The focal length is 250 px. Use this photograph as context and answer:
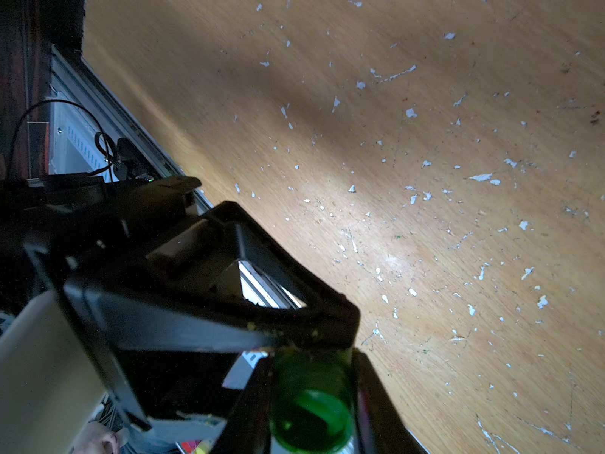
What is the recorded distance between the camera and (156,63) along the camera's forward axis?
330 mm

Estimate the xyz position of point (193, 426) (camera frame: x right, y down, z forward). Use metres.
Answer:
(-0.043, 0.074, 0.101)

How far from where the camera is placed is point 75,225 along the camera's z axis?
8.4cm

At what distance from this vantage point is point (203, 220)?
0.109 meters

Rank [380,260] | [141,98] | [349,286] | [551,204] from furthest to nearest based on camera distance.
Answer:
[141,98], [349,286], [380,260], [551,204]

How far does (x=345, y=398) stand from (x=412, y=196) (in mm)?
188

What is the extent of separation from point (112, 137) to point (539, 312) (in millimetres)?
576

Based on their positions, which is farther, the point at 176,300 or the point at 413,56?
the point at 413,56

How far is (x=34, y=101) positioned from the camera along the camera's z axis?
0.473 metres

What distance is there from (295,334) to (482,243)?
7.77 inches

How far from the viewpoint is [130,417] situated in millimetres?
118

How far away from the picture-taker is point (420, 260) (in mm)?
234

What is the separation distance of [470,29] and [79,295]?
0.845 ft

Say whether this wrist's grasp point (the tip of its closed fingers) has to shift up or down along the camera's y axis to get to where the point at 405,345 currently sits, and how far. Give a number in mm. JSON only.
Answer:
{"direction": "down", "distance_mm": 65}

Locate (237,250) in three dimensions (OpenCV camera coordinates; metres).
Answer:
(-0.029, 0.010, 0.114)

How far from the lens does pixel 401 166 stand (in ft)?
0.725

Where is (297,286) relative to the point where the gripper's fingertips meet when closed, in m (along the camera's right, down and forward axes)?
(-0.003, -0.029, 0.001)

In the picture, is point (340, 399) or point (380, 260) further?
point (380, 260)

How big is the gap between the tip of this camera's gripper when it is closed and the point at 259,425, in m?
0.028

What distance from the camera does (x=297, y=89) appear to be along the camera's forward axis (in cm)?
24.8

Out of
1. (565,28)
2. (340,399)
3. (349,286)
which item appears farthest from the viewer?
(349,286)

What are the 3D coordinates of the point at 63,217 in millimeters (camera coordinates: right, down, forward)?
(-81, -3, 87)

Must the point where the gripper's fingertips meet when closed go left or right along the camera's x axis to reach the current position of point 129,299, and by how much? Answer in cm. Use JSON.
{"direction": "left", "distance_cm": 5.3}

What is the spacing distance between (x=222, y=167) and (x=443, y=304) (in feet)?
0.933

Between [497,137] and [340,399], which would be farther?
[497,137]

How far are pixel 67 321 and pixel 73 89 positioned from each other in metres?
0.527

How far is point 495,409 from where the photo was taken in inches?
9.36
